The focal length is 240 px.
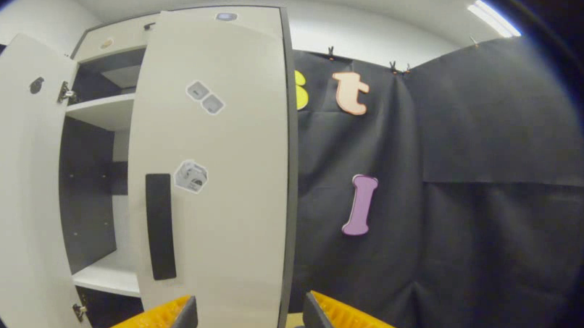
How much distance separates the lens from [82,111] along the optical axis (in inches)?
13.22

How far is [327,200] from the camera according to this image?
3.220 feet

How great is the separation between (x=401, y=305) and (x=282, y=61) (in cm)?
129.3

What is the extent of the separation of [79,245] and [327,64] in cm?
132.3

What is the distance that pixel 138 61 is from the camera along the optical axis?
1.473ft

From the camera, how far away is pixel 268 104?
402mm

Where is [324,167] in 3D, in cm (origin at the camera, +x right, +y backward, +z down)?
(14.5, -101.4, 1.5)

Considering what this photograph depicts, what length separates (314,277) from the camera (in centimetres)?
90.7

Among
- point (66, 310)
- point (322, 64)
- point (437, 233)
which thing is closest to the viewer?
point (66, 310)

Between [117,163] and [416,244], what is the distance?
4.286ft

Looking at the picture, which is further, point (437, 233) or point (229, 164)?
point (437, 233)

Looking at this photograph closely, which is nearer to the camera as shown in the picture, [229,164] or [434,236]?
[229,164]

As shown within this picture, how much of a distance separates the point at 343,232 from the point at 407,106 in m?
0.81

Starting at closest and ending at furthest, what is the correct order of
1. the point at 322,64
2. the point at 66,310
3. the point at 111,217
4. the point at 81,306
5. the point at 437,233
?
the point at 66,310 → the point at 81,306 → the point at 111,217 → the point at 437,233 → the point at 322,64

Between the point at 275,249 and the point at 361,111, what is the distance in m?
0.93

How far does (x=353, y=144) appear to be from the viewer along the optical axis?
3.506ft

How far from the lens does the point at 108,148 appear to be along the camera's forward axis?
0.53m

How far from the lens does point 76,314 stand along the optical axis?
230mm

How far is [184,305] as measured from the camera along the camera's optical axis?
10.4 cm

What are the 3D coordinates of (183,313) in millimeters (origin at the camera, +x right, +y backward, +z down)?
(-59, -95, 96)

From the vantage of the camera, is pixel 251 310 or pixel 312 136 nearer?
pixel 251 310

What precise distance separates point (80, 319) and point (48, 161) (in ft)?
1.41

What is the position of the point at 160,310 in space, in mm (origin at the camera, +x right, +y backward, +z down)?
(-72, -90, 93)
